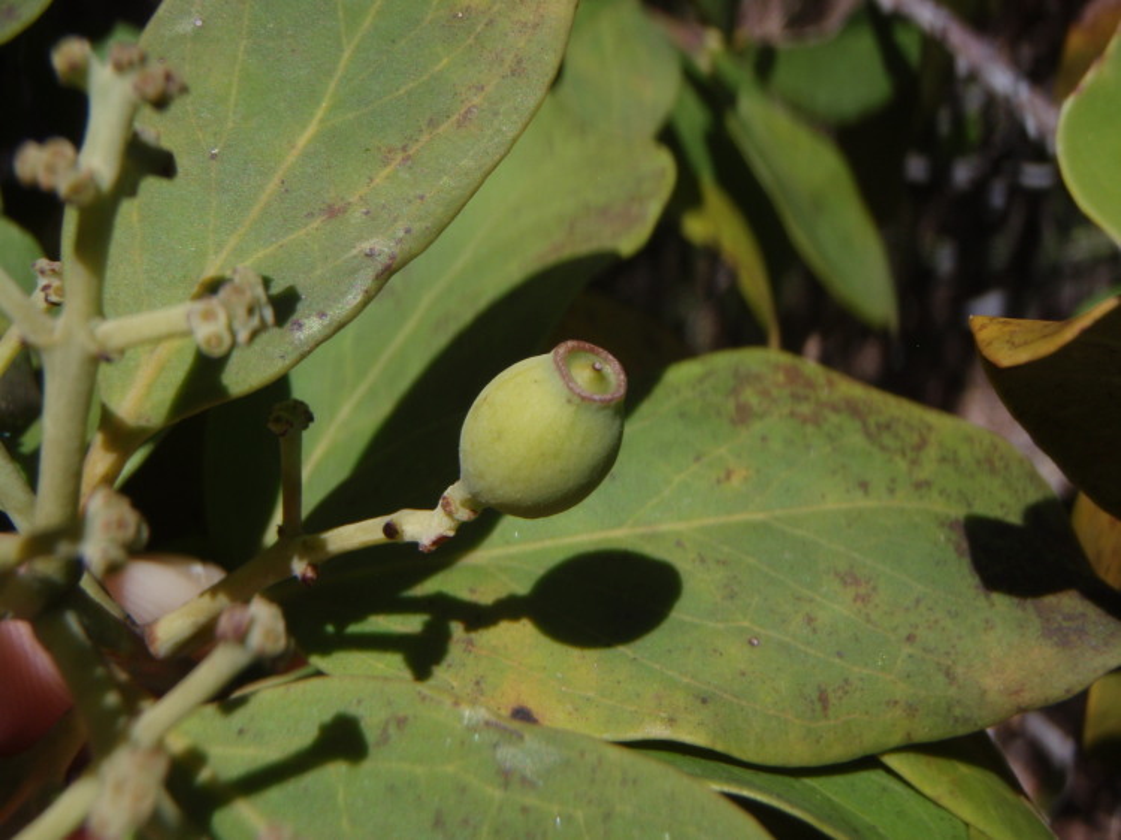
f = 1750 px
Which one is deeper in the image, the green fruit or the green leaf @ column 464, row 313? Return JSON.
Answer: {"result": "green leaf"}
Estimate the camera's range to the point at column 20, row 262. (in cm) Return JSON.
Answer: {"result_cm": 11.8}
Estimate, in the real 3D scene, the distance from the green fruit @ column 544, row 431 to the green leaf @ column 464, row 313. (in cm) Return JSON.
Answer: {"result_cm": 3.2}
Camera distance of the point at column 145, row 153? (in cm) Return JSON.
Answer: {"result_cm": 8.5}
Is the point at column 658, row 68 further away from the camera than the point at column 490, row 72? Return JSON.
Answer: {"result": true}
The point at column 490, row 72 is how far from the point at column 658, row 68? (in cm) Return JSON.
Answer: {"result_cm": 5.1}
